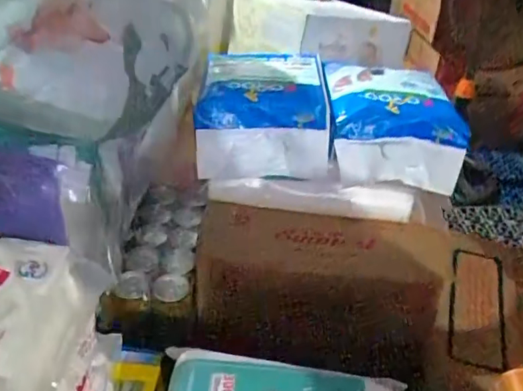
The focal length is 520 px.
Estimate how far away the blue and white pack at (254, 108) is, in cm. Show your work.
Endpoints: (193, 115), (329, 115)
Physical size ≈ 19.6 cm
Size in the image = 329 - 193 = 136 px
Depth = focal length × physical size / size in the image = 520 × 19.6 / 136 = 74.9 cm
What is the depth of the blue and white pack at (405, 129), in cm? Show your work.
Endpoints: (333, 132), (470, 132)
Physical size ≈ 19.6 cm
Size in the image = 470 - 333 = 137 px
Depth = focal length × physical size / size in the image = 520 × 19.6 / 137 = 74.4 cm
